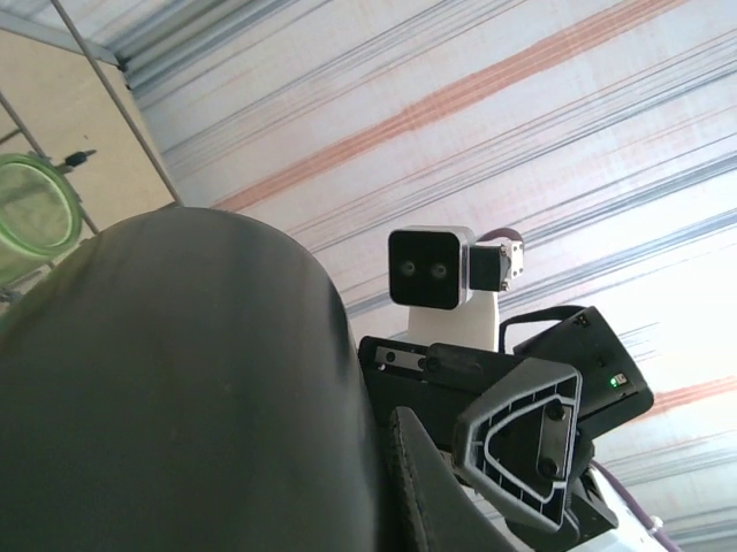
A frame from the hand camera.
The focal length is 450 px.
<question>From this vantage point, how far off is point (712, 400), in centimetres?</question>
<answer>64.4 centimetres.</answer>
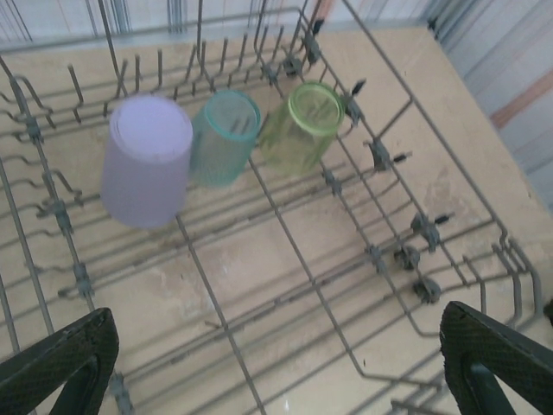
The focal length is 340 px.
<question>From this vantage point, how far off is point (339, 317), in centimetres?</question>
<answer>40.7 centimetres.</answer>
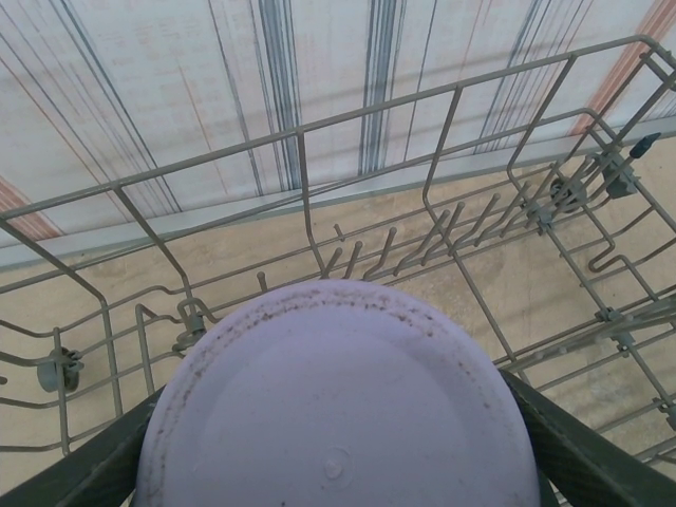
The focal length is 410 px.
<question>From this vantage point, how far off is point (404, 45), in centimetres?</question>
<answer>33.4 centimetres.</answer>
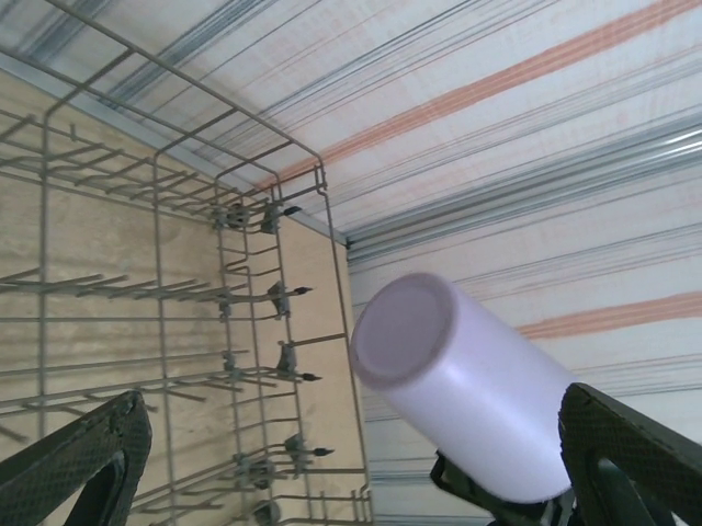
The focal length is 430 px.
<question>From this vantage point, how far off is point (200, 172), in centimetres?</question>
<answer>58.7 centimetres.</answer>
